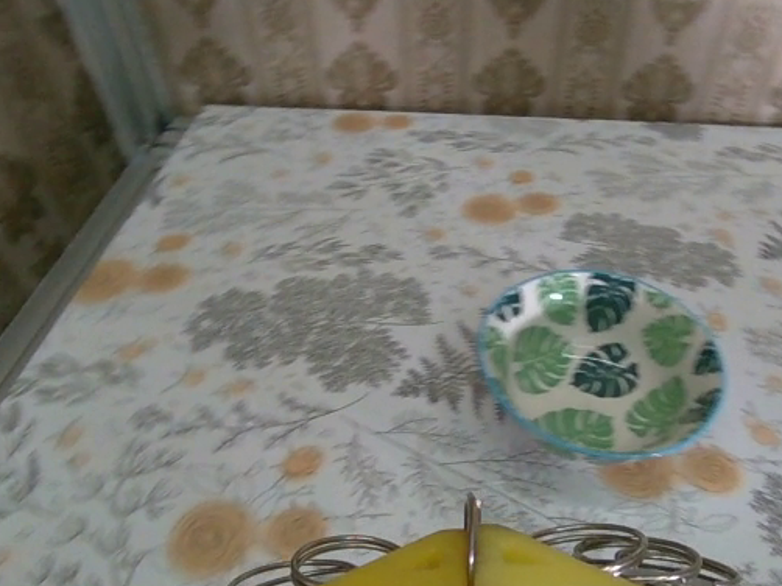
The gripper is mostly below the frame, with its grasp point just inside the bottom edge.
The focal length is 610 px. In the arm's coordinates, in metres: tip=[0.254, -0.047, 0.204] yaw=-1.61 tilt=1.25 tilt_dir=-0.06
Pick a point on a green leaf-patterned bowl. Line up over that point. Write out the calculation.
Green leaf-patterned bowl: at (597, 359)
Going straight down, the gripper lands: below the picture
Offset right in the picture ≈ 0.084 m
Offset up in the picture ≈ 0.200 m
Picture right, in the arm's axes = (cos(yaw), sin(yaw)) = (cos(-1.61), sin(-1.61)) = (-0.039, -0.999)
Picture up, in the arm's axes = (-sin(yaw), cos(yaw)) = (0.999, -0.039)
Move = offset right × picture right + offset up × picture up = 0.084 × (-0.039, -0.999) + 0.200 × (0.999, -0.039) = (0.197, -0.092) m
Target = tip + move = (0.254, -0.047) + (0.197, -0.092) = (0.451, -0.139) m
Distance to move = √(0.197² + (-0.092)²) = 0.217 m
Lined up already (within 0.02 m)? 0.217 ≥ 0.02, so no
